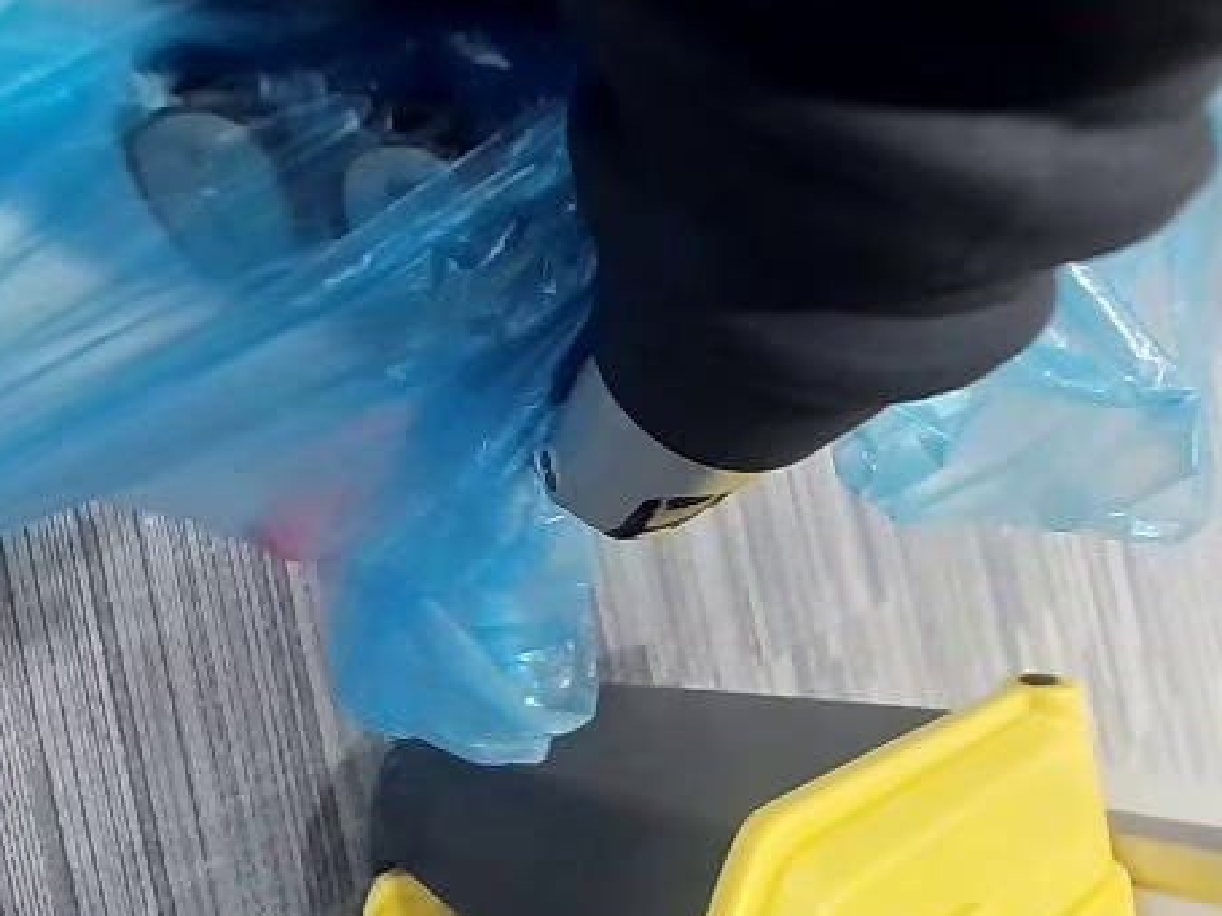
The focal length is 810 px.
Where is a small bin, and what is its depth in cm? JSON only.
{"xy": [758, 887], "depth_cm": 30.8}
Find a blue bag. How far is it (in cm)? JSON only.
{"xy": [98, 210], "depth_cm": 10.1}
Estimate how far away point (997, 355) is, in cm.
7.7
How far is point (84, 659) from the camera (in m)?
0.541
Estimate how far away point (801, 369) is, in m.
0.072
